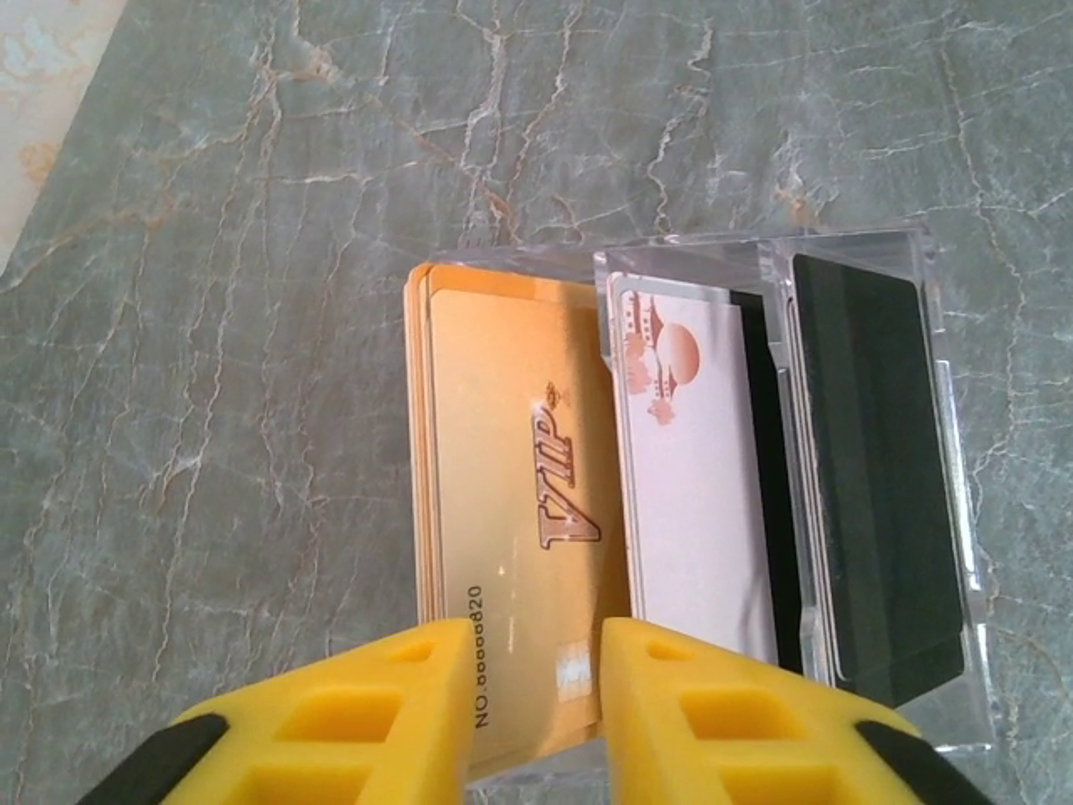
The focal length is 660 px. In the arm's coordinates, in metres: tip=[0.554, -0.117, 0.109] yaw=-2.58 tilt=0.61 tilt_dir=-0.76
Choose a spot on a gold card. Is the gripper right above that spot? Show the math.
Gold card: pixel (503, 505)
Where the gripper would land: (568, 610)
Offset right in the picture ≈ -0.010 m
Offset up in the picture ≈ 0.019 m
Picture right, in the arm's axes = (cos(yaw), sin(yaw)) = (cos(-2.58), sin(-2.58)) = (-0.846, -0.533)
Picture up, in the arm's axes = (-sin(yaw), cos(yaw)) = (0.533, -0.846)
Move = offset right × picture right + offset up × picture up = -0.010 × (-0.846, -0.533) + 0.019 × (0.533, -0.846) = (0.019, -0.011) m
Goal = tip + move = (0.554, -0.117) + (0.019, -0.011) = (0.573, -0.128) m
Distance to move = √(0.019² + (-0.011)²) = 0.022 m
Lined up (within 0.02 m)? 0.022 ≥ 0.02, so no
